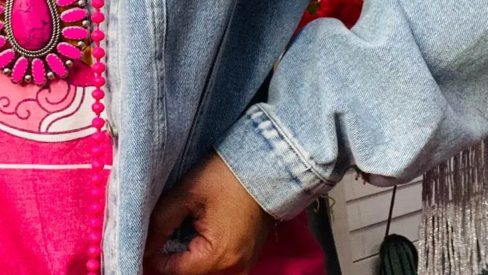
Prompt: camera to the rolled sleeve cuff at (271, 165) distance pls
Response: 100.0 cm

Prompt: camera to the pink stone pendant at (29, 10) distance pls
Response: 100.5 cm

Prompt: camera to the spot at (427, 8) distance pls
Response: 97.7 cm

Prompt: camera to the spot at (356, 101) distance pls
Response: 98.1 cm

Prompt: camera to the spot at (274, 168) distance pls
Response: 99.9 cm

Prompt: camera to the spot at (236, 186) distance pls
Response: 101.1 cm

